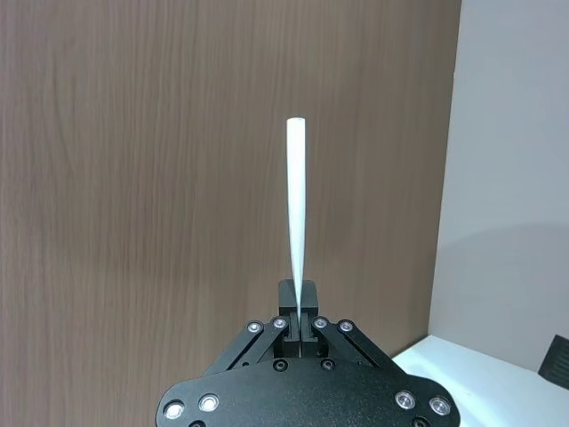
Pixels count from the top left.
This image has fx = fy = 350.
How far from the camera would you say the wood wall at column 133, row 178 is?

27.0 cm

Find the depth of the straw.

16.6 cm

